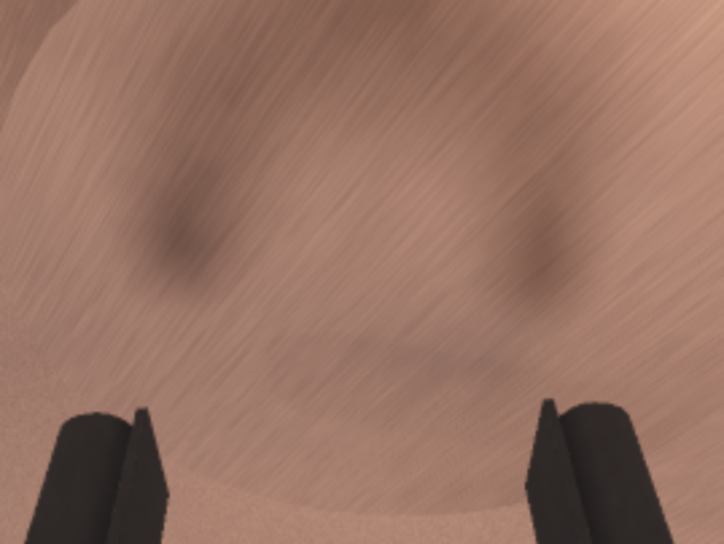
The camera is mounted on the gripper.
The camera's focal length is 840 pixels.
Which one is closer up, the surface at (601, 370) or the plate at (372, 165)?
the plate at (372, 165)
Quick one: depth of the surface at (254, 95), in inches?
4.9 inches
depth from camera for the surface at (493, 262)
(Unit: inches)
5.7 inches
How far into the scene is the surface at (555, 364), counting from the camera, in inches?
6.3 inches
